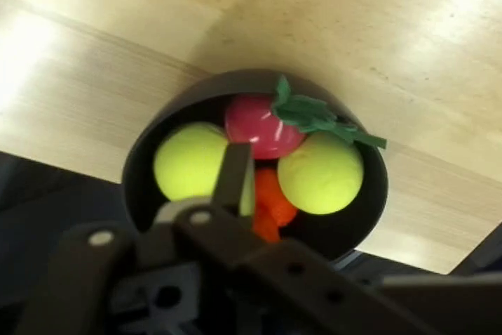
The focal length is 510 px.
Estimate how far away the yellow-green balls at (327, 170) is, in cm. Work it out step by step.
Real span ≈ 6.3 cm
Edge pixels: (289, 201), (356, 147)
Apparent span = √((356 − 289)² + (201 − 147)²) = 86 px
Depth = focal length × real span / apparent span = 510 × 6.3 / 86 = 37.4 cm
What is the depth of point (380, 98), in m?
0.373
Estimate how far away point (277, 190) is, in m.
0.388
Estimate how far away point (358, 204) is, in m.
0.409
